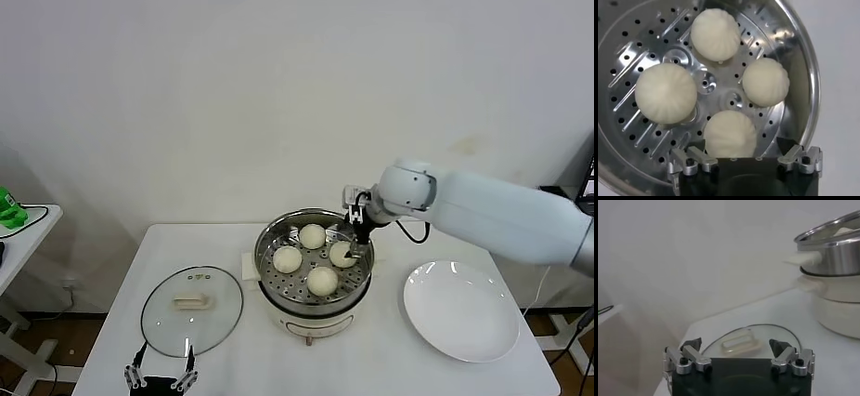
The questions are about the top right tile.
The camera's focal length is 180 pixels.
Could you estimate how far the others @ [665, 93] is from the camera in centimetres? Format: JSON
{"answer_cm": 18.9}

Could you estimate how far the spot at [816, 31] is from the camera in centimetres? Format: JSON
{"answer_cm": 37.2}

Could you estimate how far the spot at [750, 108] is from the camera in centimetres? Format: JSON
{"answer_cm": 27.2}

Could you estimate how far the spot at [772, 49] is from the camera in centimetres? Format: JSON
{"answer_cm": 28.9}

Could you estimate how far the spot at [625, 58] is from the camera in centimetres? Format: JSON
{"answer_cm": 23.6}

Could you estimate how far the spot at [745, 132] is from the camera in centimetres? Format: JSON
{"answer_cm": 22.7}

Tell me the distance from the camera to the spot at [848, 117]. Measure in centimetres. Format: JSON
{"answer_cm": 34.6}

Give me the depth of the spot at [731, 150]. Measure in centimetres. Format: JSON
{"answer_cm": 23.4}

